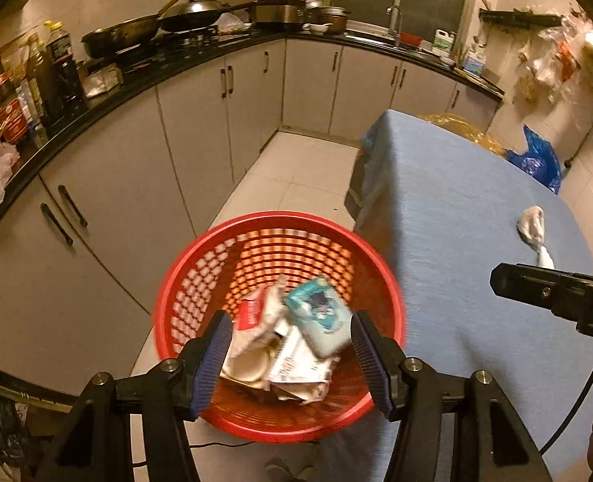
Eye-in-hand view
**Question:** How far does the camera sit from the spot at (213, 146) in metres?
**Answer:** 0.96

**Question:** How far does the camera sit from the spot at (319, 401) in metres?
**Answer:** 0.21

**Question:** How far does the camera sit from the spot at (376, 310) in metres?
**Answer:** 0.22

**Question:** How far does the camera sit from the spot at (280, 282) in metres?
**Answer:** 0.29

